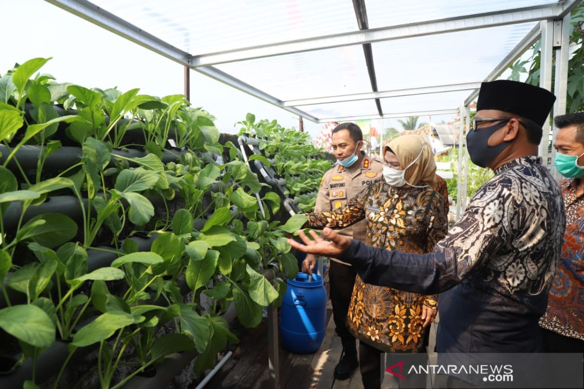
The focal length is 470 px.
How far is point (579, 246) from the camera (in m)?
2.046
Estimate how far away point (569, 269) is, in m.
2.057
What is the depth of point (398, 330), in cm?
212.0
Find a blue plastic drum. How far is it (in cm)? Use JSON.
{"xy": [303, 314], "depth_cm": 309.1}
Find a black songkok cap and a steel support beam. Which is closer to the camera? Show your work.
Black songkok cap: at (516, 99), depth ≈ 163.8 cm
Steel support beam: at (381, 33), depth ≈ 308.2 cm
Depths: 163.8 < 308.2
Answer: black songkok cap
